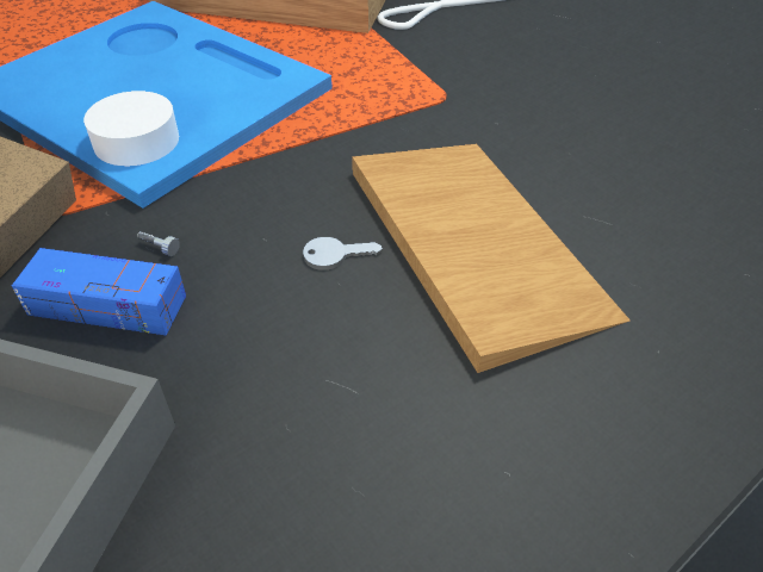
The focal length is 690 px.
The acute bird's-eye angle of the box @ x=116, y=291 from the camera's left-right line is 10 deg.
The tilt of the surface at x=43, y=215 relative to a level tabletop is 80 deg.
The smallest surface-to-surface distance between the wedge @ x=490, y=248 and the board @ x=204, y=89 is 68 mm.
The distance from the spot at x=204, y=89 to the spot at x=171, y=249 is 141 mm.
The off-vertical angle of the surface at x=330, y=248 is 90 deg.
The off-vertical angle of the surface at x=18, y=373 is 0 deg.
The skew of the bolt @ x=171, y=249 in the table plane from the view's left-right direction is 25 deg.
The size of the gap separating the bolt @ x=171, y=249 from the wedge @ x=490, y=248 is 104 mm.
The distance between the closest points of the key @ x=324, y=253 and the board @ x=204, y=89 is 90 mm.
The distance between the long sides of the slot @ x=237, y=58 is 17 mm.
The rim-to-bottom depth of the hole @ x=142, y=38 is 4 mm.
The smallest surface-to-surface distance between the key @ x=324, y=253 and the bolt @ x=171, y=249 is 63 mm.
